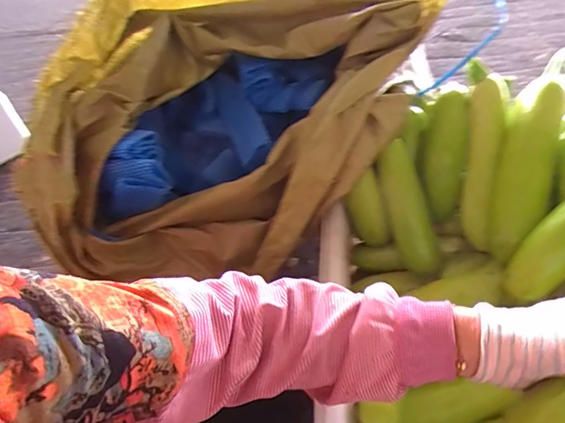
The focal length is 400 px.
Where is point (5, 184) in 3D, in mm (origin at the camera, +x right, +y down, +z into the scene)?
(-900, -91, 1379)

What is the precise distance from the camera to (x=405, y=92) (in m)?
0.492

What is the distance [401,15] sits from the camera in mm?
484

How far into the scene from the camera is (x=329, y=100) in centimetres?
48.8

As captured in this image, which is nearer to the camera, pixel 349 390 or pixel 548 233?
pixel 349 390

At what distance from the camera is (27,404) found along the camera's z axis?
7.19 inches

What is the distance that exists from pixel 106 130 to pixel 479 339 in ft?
1.498

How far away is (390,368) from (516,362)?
0.272 ft

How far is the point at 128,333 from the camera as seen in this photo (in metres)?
0.221

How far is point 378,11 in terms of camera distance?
0.485 m

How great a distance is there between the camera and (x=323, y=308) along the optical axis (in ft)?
0.987

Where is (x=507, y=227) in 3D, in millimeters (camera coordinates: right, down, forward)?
(273, 19, 471)

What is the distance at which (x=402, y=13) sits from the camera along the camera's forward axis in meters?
0.482

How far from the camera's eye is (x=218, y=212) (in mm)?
530

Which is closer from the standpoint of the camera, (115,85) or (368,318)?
(368,318)

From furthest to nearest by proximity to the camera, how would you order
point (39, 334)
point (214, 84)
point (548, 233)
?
point (214, 84) > point (548, 233) > point (39, 334)

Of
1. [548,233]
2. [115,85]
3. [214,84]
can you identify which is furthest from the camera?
[214,84]

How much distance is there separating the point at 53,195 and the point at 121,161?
79mm

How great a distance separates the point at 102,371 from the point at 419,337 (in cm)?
19.5

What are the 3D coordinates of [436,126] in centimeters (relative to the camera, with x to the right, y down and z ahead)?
(21.2, -11.7, 53.5)

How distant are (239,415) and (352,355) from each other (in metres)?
0.471

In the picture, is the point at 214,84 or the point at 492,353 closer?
the point at 492,353

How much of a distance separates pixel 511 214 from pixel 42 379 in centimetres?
48.1
